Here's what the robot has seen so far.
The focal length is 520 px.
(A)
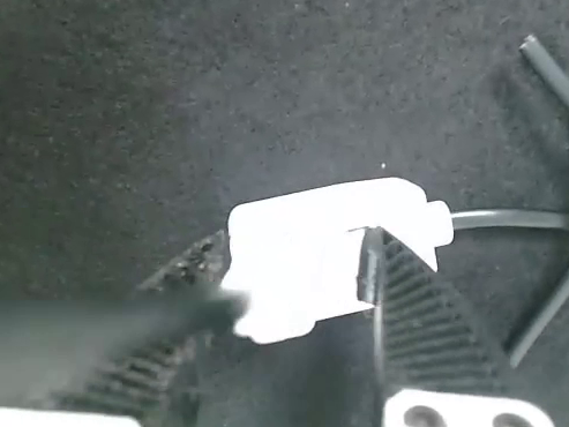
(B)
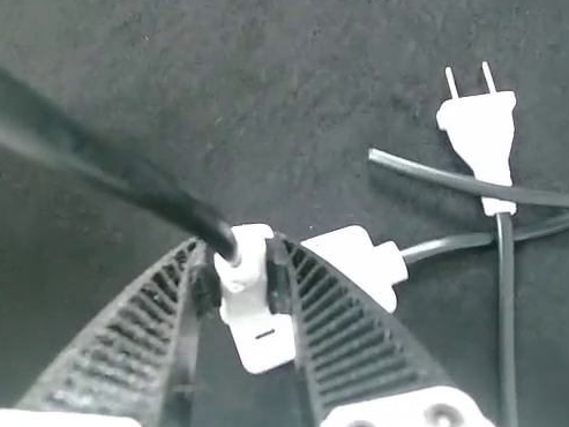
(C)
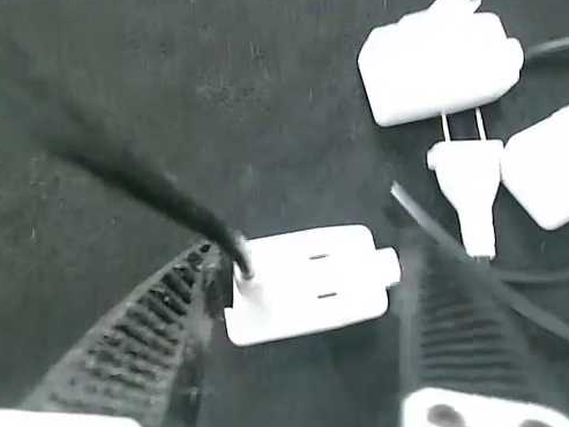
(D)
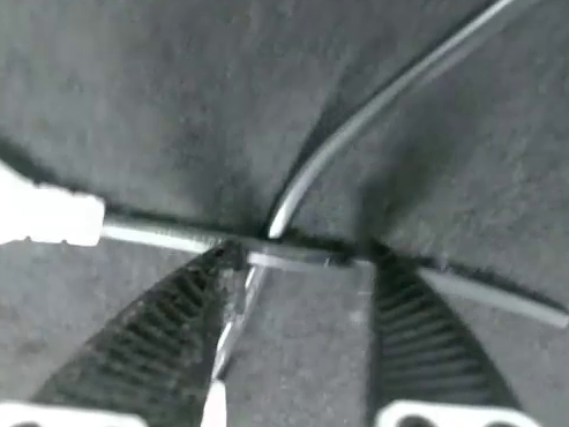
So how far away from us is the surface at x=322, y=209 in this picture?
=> It's 12.4 cm away.
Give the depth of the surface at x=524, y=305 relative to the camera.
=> 15.1 cm from the camera.
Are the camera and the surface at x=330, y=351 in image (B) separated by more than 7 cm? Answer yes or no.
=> yes
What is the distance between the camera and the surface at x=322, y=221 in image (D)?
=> Maybe 12.6 cm.
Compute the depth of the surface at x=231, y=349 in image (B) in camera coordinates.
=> It's roughly 17.6 cm from the lens.
